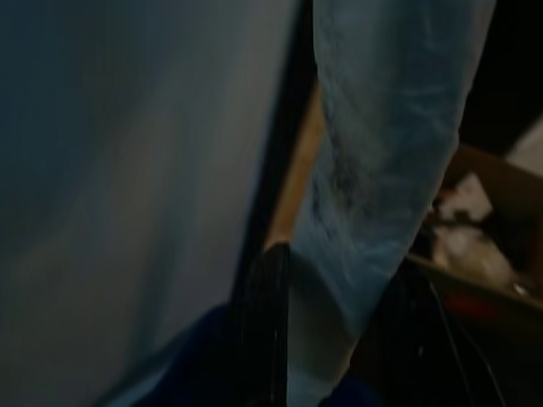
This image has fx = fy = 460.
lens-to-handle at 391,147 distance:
67 millimeters
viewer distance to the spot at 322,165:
77 millimeters
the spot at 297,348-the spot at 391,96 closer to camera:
the spot at 391,96
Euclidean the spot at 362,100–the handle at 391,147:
8 millimeters
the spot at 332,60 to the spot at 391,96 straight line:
10 millimeters
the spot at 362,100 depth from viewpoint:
65 millimeters
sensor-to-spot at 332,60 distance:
67 millimeters
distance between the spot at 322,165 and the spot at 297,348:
45 millimeters
